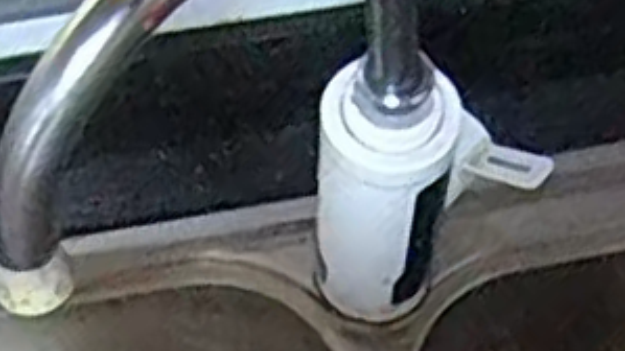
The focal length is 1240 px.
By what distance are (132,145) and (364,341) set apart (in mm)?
182

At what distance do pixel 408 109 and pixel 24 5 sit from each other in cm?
24.5

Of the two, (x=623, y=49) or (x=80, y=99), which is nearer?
(x=80, y=99)

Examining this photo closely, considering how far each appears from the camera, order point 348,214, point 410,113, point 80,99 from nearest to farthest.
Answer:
point 80,99 → point 410,113 → point 348,214

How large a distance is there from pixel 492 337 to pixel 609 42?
0.669 feet

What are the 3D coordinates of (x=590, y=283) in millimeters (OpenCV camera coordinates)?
(176, 68, 792)

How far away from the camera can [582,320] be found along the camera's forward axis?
0.80 meters

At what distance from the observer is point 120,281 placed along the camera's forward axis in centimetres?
73.5

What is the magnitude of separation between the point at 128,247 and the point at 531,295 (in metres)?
0.26

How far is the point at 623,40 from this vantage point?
78.1 cm

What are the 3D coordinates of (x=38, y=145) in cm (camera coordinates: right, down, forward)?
(-8.7, -1.0, 39.6)

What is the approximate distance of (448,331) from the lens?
81.9 cm

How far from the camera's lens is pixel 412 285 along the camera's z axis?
0.67 m

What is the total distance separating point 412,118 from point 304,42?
7.45 inches

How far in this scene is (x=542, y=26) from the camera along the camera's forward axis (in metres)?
0.77

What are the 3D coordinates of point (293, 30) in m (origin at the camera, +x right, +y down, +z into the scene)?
(-0.011, -0.086, 0.731)

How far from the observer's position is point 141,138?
746 millimetres

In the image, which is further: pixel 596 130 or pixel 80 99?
pixel 596 130

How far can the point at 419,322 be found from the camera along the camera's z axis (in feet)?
2.29

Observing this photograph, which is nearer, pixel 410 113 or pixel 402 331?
pixel 410 113

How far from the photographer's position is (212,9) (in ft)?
2.40

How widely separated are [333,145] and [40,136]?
0.20 meters

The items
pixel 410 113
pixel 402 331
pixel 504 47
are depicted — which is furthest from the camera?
pixel 504 47
